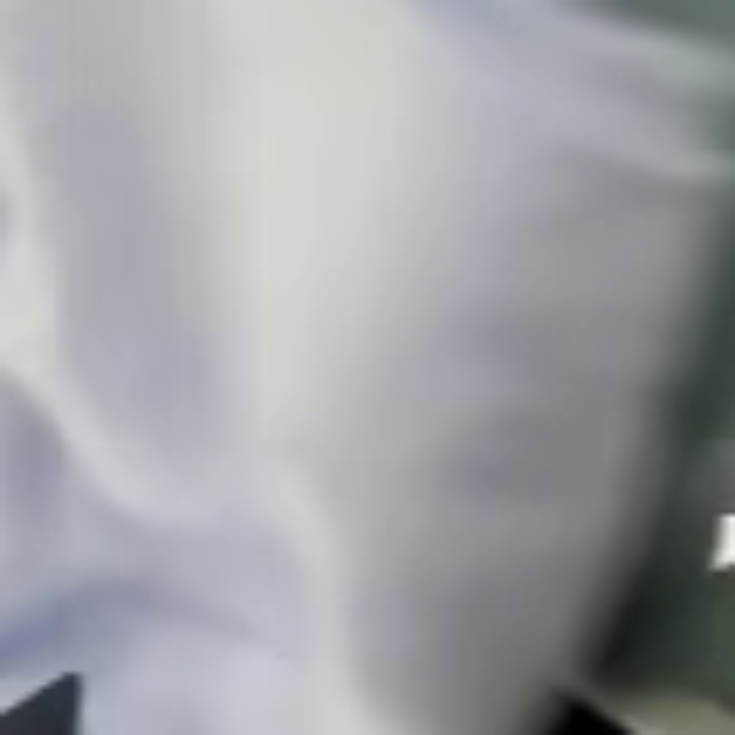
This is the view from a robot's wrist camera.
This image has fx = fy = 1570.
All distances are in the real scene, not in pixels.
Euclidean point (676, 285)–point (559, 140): 1.6 centimeters
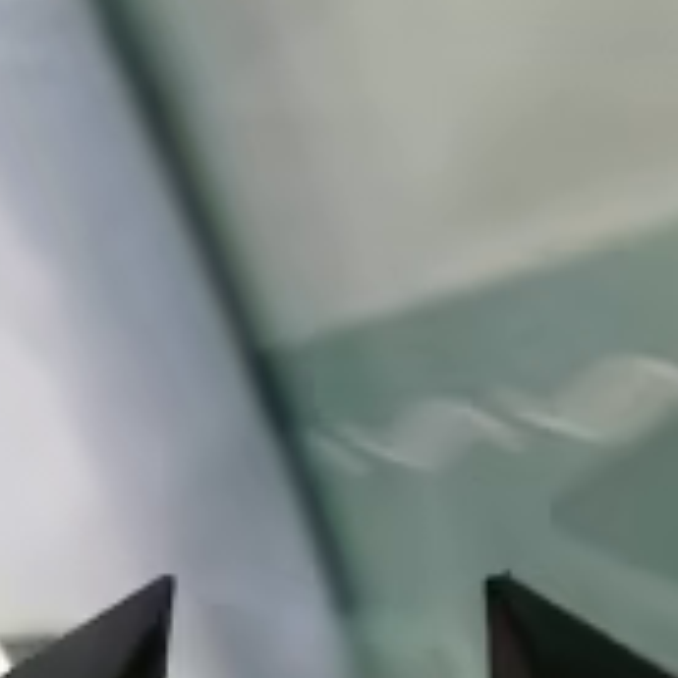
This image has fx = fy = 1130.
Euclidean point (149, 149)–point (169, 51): 2.1 centimeters
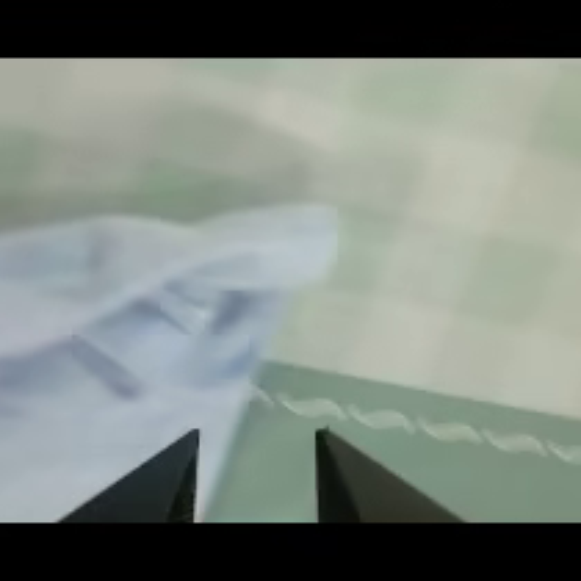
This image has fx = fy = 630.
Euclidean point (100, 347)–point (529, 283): 20.3 centimeters
